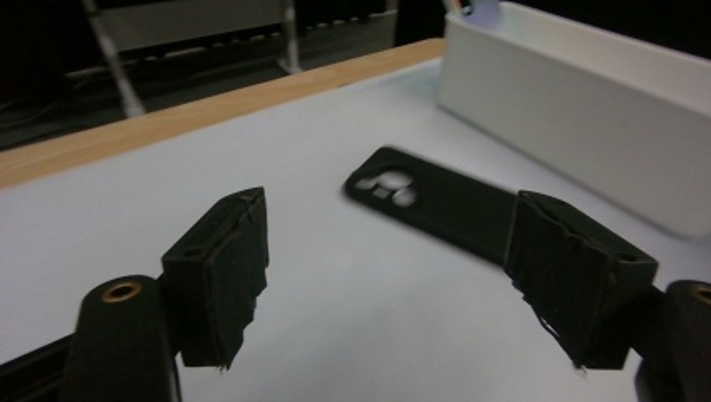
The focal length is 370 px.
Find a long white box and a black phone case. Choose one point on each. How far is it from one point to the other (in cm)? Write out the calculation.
Long white box: pixel (589, 96), depth: about 27.5 cm
Black phone case: pixel (455, 206), depth: about 27.8 cm
Difference in the image plane: about 13.2 cm
Depth difference = 27.8 - 27.5 = 0.3 cm
Straight-line distance = sqrt(difference in the image plane^2 + depth difference^2) = sqrt(13.2^2 + 0.3^2) = 13.2 cm
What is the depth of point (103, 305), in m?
0.063
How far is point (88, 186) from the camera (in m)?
0.292
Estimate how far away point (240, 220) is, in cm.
8.1
